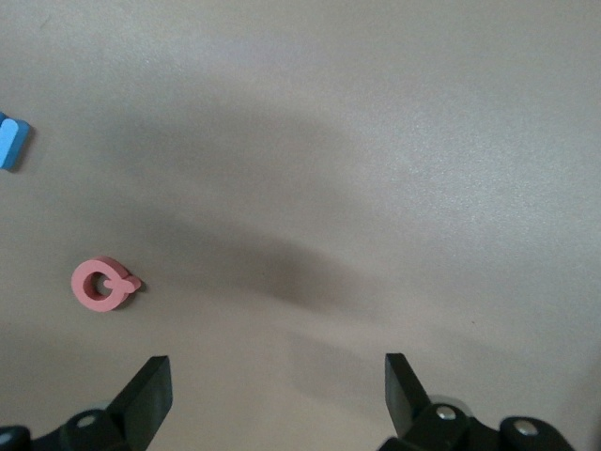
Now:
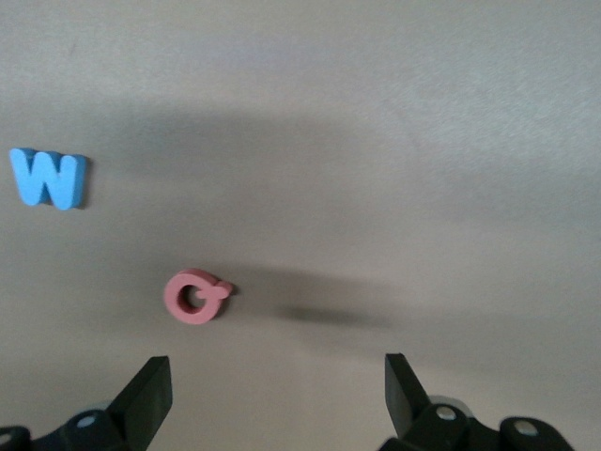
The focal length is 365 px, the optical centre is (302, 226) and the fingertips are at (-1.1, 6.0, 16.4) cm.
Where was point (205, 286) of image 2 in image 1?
[114, 277]
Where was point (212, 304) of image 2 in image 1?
[118, 296]
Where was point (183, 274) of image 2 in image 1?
[96, 261]
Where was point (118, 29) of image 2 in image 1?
[96, 19]
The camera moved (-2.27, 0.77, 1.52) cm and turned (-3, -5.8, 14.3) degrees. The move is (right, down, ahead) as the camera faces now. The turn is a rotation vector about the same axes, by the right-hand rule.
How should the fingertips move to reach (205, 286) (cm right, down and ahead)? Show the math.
Match in image 1: (114, 277)
Lens distortion: small
With the camera's turn undone = (114, 277) rotated by (3, 5.8, -14.3) degrees = (174, 294)
Parallax in x = 174 - 205 = -31 px
Pixels from centre = 174 - 302 = -128 px
Depth = (focal length * move right - pixels from centre * move ahead) / parallax = (365 * (-2.27) - (-128) * 1.52) / (-31) = (-828.55 - (-194.56)) / (-31) = -633.99 / (-31) = 20.5 cm
Right of the camera = (x - centre x) * depth / focal length = (205 - 302) * 20.5 / 365 = -5.4 cm
Down from the camera = (y - centre y) * depth / focal length = (286 - 226) * 20.5 / 365 = 3.4 cm
Offset = (right, down, depth) - fingertips = (-5.4, 3.4, 20.5) - (-1.1, 6.0, 16.4) = (-4.3, -2.6, 4.1) cm
Between the fingers? no
